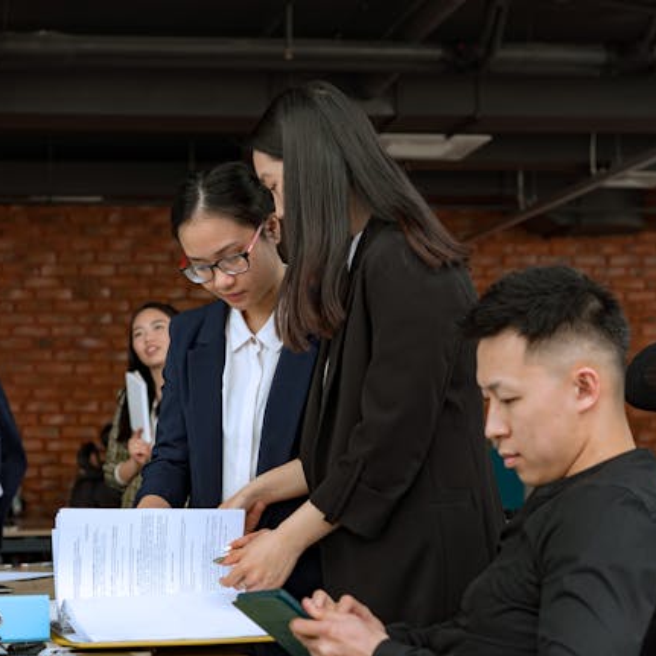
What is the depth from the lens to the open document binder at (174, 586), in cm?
211.1
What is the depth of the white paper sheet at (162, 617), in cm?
203.9
